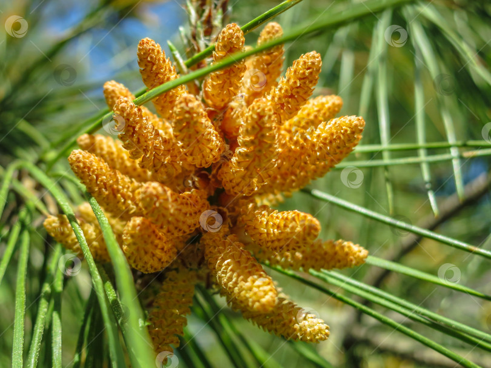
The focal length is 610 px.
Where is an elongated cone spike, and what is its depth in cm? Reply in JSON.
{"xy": [252, 151], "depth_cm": 10.6}
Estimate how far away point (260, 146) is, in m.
0.105
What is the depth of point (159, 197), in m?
0.102
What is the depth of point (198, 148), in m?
0.111
